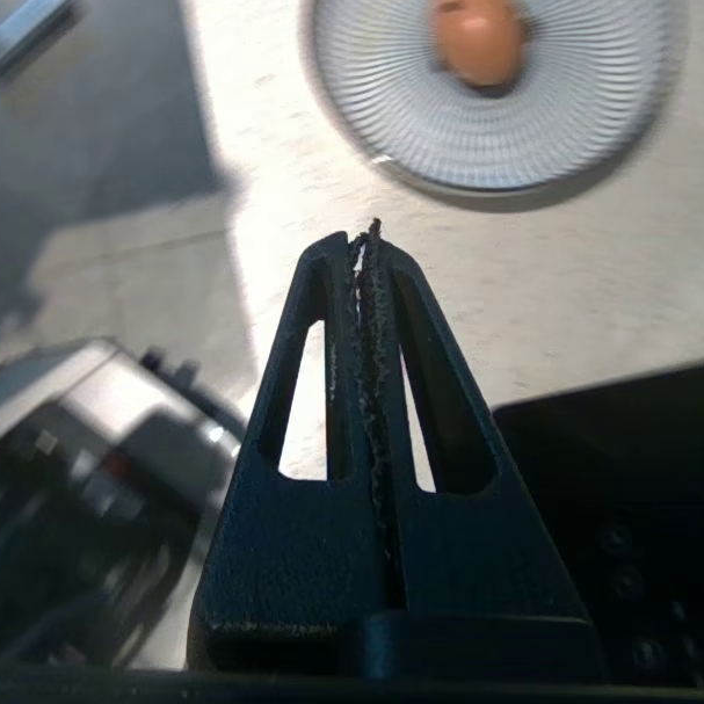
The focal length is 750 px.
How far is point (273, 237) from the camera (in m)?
0.387
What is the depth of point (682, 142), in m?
0.365
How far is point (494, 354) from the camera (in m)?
0.361
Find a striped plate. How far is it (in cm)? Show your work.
Pixel: (581, 111)
Edges: (307, 38), (684, 38)
Span in pixels = 684 - 307 = 377 px
Actual span ~ 19.0 cm
Distance from the camera = focal length * actual span / span in pixels = 750 * 19.0 / 377 = 37.8 cm
